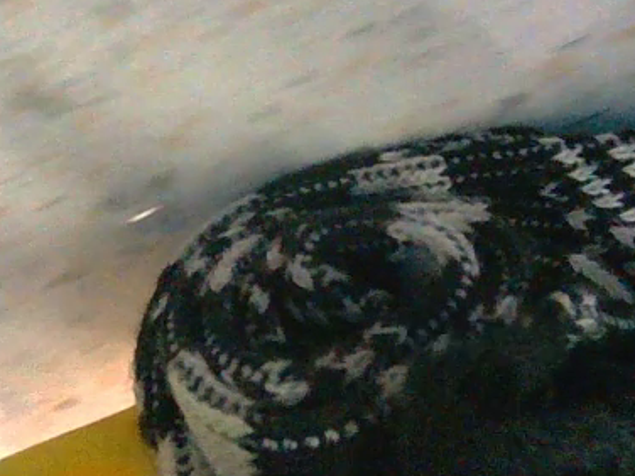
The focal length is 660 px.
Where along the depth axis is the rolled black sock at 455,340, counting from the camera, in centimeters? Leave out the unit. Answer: 7
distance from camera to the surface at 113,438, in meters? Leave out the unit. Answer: 0.08
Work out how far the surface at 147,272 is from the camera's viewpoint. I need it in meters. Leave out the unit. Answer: 0.09
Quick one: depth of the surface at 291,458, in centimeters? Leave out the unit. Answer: 6
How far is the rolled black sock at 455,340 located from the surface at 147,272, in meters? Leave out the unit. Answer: 0.04
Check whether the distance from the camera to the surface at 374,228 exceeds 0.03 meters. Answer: yes
